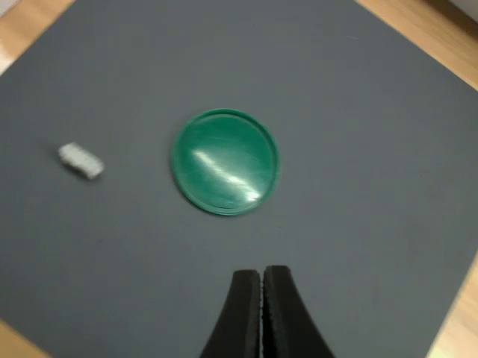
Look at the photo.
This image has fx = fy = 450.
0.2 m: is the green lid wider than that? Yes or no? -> No.
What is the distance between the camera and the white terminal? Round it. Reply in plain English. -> I'd say 0.34 m.
